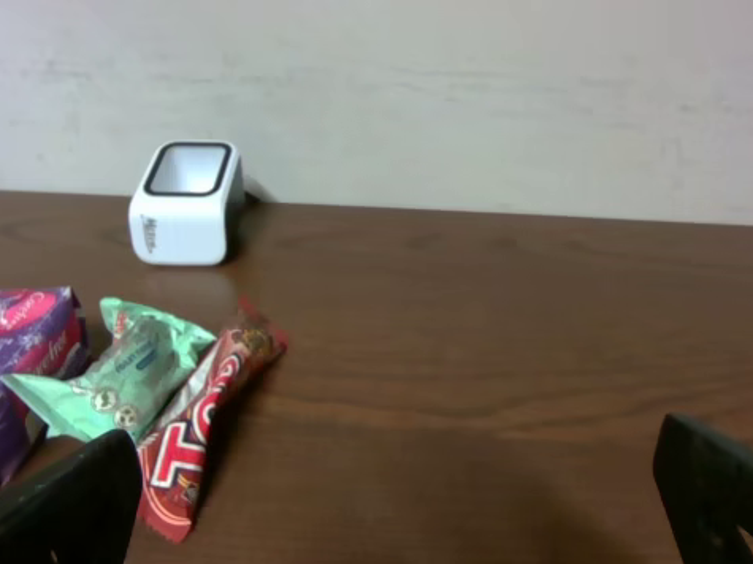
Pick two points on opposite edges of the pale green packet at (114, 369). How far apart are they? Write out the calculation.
Physical span ≈ 10.9 cm
Edges: (49, 426), (177, 316)
Span in the image = √((177 − 49)² + (426 − 316)²) = 169 px
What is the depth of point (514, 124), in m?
0.556
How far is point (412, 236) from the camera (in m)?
0.548
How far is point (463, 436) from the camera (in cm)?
31.4
